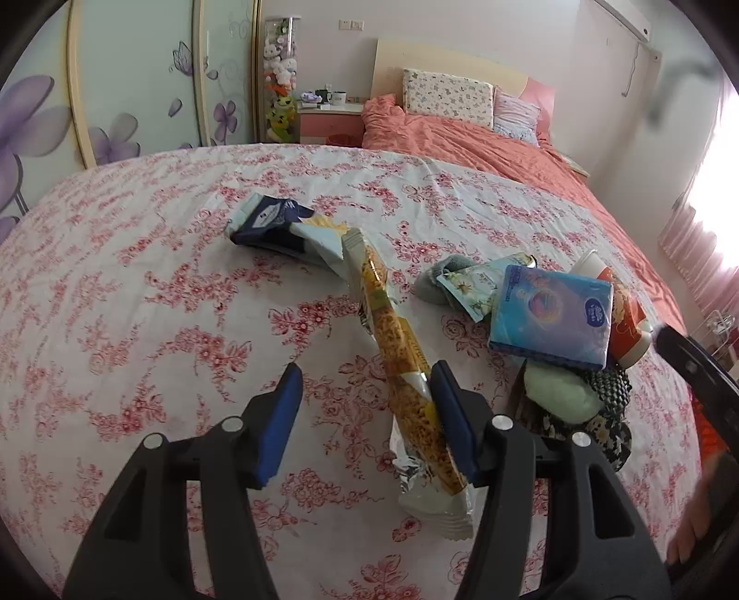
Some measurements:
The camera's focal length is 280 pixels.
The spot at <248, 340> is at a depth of 15.8 cm.
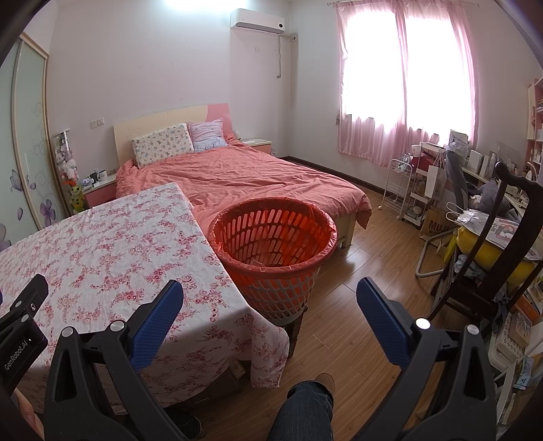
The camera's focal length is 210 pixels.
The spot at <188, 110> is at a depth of 214.7 cm.
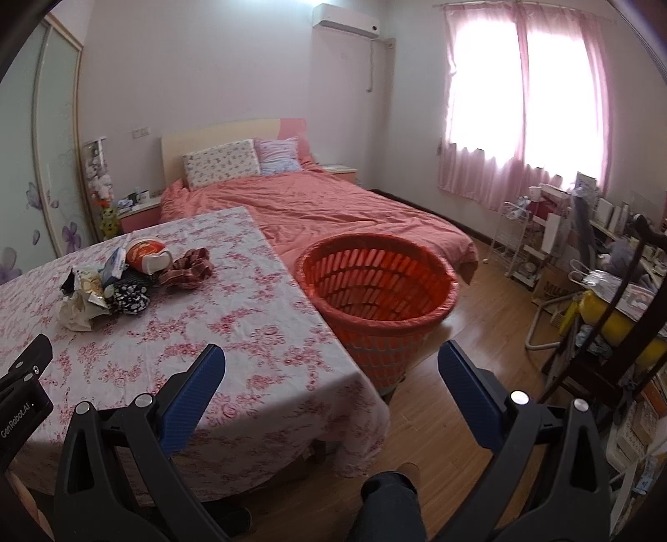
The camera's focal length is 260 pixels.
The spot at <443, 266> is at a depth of 43.8 cm.
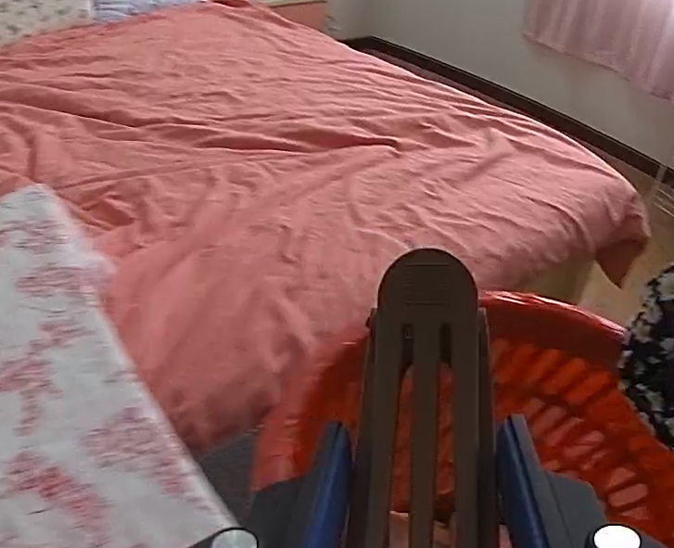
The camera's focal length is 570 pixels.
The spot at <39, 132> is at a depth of 113.0 cm.
